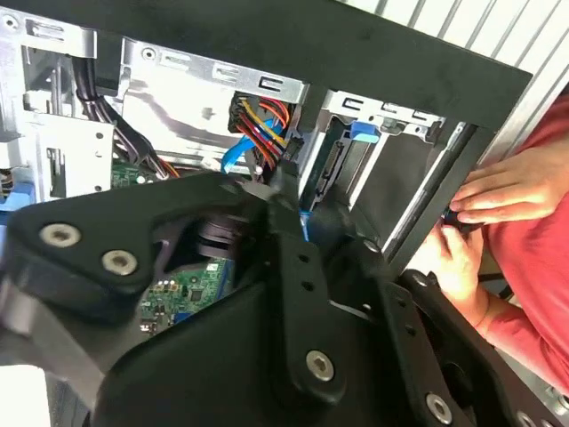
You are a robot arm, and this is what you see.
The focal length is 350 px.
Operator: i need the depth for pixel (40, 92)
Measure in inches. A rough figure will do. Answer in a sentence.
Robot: Pixel (40, 92) sits 6 inches from the camera.
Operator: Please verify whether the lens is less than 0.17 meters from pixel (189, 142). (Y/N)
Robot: N.
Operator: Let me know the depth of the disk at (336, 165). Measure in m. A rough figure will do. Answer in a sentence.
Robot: From the viewpoint of this photo, the disk at (336, 165) is 0.23 meters away.
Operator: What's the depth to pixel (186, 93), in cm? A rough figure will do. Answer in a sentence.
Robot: The z-distance from the camera to pixel (186, 93) is 33 centimeters.
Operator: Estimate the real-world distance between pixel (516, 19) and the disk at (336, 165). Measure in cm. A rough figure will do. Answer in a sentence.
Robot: Pixel (516, 19) and the disk at (336, 165) are 31 centimeters apart.
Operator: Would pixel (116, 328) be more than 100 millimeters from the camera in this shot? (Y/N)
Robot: N.
